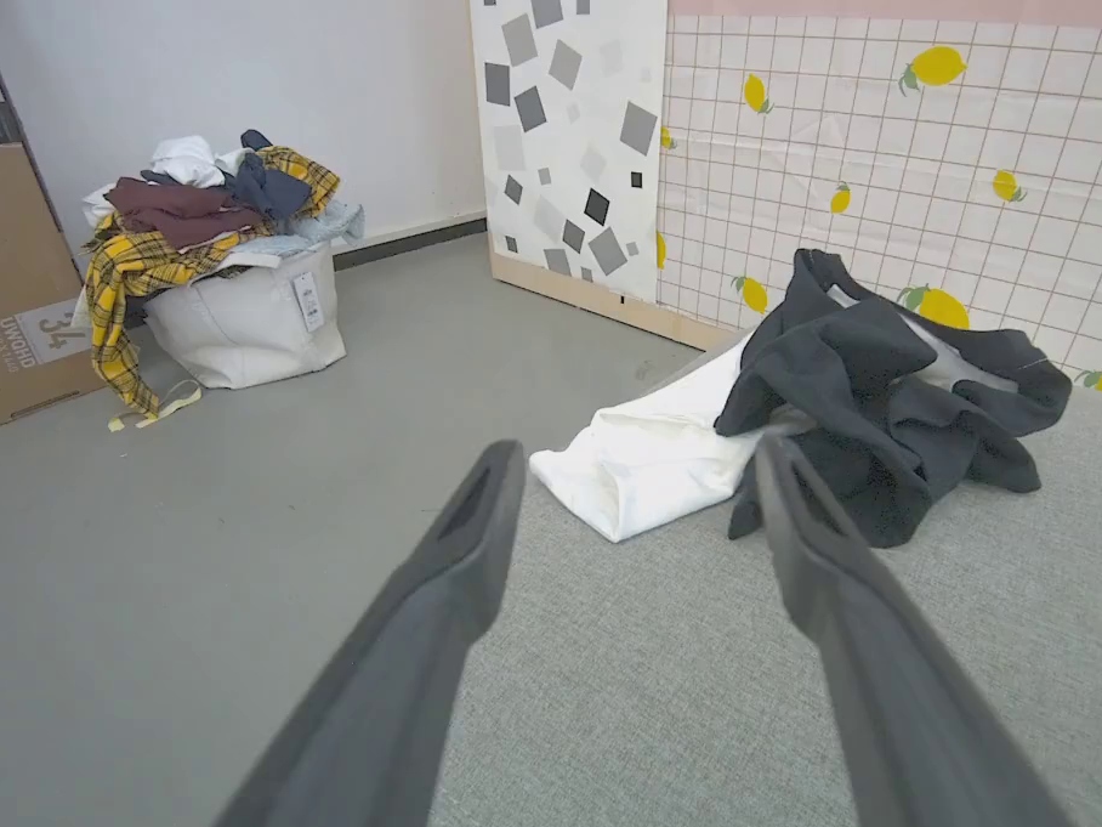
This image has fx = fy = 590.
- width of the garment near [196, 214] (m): 0.11
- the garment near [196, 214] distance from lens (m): 1.00
